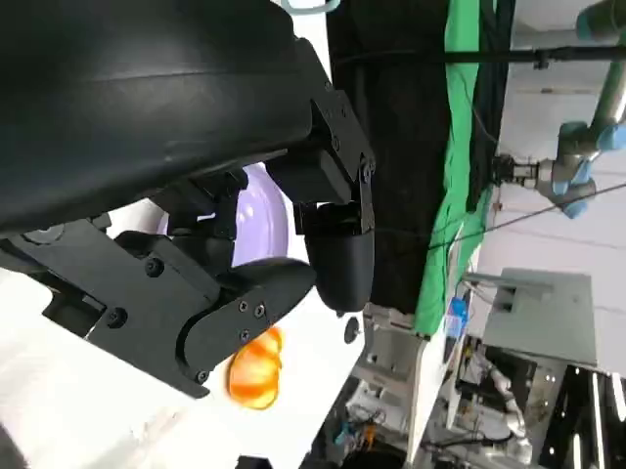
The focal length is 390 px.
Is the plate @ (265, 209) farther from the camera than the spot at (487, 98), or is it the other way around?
spot at (487, 98)
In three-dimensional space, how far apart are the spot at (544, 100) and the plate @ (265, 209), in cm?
185.7
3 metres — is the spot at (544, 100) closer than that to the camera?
Yes
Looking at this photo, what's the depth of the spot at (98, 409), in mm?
314
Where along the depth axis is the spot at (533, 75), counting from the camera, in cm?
179.5
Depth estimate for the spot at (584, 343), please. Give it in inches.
47.5
